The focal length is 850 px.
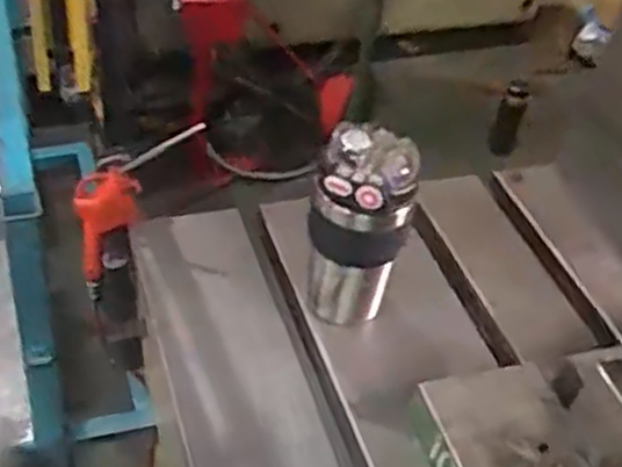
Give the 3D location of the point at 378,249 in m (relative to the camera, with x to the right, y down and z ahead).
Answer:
(0.056, 0.013, 0.714)

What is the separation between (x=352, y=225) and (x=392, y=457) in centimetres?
19.0

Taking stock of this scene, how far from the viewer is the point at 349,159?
0.67m

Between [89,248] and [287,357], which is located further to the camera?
[89,248]

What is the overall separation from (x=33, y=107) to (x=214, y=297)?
1217 mm

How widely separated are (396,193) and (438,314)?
211 millimetres

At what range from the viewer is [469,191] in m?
0.92

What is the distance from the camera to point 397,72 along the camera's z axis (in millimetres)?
2565

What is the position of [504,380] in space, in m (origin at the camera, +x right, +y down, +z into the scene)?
(0.156, 0.119, 0.705)

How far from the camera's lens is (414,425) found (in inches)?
27.78

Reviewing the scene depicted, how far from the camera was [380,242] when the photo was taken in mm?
711

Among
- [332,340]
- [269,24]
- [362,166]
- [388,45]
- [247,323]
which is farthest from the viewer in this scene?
[388,45]

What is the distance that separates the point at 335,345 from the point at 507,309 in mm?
167

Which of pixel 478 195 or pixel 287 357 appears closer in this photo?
pixel 287 357

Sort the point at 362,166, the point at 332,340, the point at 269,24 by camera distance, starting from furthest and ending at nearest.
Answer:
the point at 269,24, the point at 332,340, the point at 362,166

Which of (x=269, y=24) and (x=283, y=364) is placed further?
(x=269, y=24)

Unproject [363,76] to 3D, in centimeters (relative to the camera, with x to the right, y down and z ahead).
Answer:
(15.4, -46.5, 252.9)

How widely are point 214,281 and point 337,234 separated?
15.8 centimetres

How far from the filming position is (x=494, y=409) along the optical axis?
696 mm

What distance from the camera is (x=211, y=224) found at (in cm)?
84.5

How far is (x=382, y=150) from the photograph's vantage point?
692mm

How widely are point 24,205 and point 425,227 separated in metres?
0.38

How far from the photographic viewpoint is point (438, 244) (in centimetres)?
77.8
